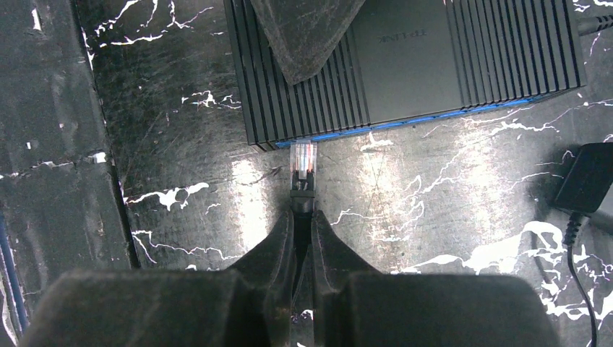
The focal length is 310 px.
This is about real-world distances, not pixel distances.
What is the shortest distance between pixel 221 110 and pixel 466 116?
0.123m

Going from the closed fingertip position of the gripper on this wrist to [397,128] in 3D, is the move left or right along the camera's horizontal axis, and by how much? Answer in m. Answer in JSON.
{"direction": "right", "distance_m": 0.053}

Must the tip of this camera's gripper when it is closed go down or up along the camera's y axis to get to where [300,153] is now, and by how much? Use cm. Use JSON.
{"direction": "up", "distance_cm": 2.8}

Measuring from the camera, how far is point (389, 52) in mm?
129

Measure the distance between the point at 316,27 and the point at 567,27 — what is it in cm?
10.9

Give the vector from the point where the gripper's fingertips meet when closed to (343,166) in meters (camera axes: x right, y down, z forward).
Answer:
(0.026, -0.023, 0.009)

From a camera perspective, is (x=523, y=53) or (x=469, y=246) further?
(x=469, y=246)

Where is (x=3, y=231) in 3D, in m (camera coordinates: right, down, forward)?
(-0.159, 0.029, 0.163)

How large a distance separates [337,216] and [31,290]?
16.7cm

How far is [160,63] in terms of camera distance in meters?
0.156

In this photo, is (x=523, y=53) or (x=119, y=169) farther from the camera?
(x=119, y=169)

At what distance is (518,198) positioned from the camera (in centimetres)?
15.8

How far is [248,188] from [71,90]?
105 millimetres

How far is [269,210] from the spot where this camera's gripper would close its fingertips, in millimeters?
15

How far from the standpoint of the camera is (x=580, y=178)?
14.8 centimetres

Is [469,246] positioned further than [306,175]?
Yes

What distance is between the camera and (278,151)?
15.8 centimetres

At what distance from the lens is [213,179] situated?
0.159m

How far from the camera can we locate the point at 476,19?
0.419 ft

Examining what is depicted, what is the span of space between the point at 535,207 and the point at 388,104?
0.323 ft

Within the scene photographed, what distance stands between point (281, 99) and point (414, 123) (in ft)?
0.229

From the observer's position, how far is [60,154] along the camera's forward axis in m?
0.162

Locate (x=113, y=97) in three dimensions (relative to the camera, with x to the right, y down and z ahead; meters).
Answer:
(-0.098, -0.040, 0.158)

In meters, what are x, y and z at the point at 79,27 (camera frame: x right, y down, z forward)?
(-0.116, -0.076, 0.157)

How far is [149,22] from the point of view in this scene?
6.11 inches
